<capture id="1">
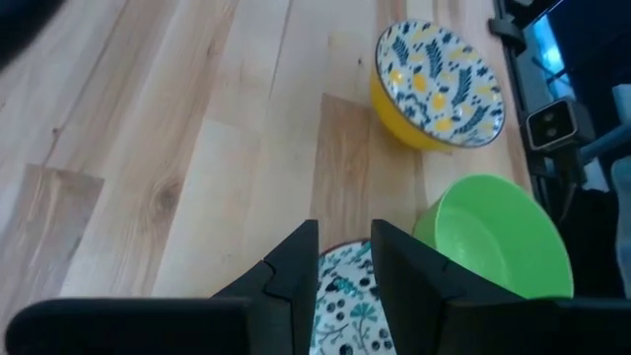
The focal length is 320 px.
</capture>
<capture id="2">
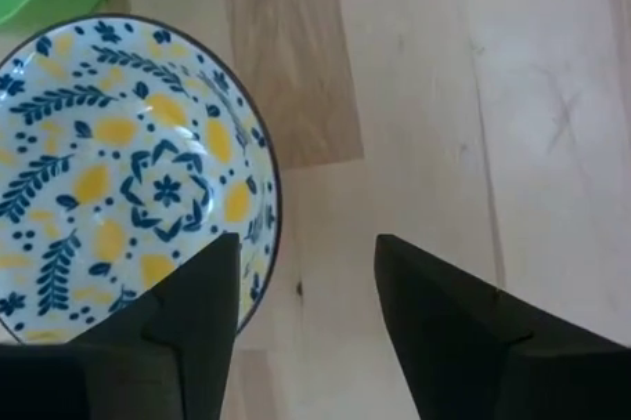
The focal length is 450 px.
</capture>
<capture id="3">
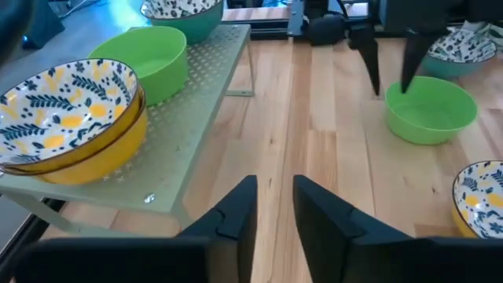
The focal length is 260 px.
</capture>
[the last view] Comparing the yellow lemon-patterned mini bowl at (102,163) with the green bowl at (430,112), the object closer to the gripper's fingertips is the yellow lemon-patterned mini bowl.
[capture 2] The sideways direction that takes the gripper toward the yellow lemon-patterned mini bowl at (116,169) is left.
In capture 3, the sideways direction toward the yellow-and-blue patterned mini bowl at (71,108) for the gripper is left.
